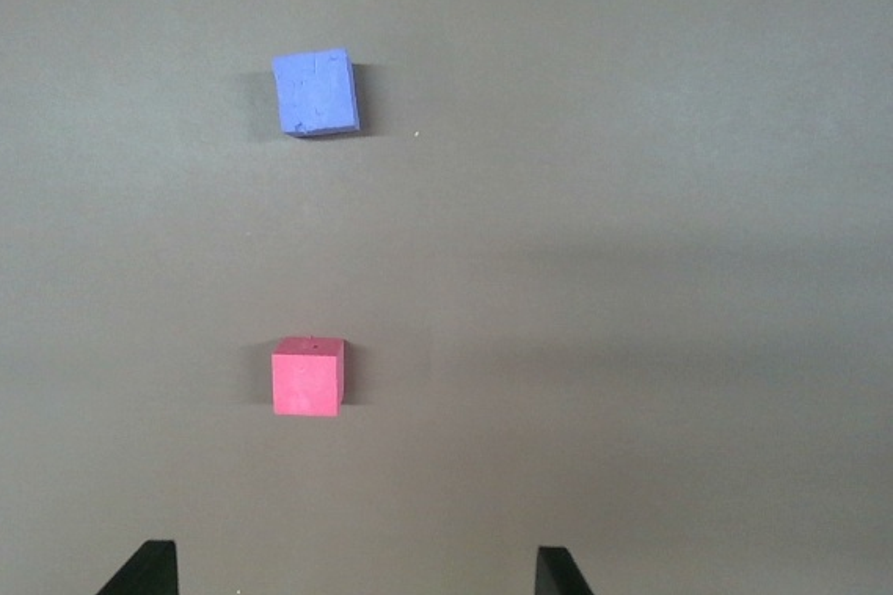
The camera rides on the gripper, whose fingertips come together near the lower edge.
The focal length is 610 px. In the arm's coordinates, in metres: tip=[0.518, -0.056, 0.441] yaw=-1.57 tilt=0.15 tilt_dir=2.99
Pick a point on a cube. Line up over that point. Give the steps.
Cube: pixel (316, 85)
Spot straight below the gripper: (394, 308)
Offset right in the image ~ -0.058 m
Offset up in the image ~ 0.195 m
Image right, in the arm's axes = (cos(yaw), sin(yaw)) = (cos(-1.57), sin(-1.57)) = (0.001, -1.000)
Image up, in the arm's axes = (-sin(yaw), cos(yaw)) = (1.000, 0.001)
Move = offset right * image right + offset up * image up = -0.058 * (0.001, -1.000) + 0.195 * (1.000, 0.001) = (0.195, 0.058) m
New position = tip + move = (0.518, -0.056) + (0.195, 0.058) = (0.713, 0.002) m
Distance to move = sqrt(0.195**2 + 0.058**2) = 0.203 m
Lined up already (within 0.02 m)? 0.203 >= 0.02, so no
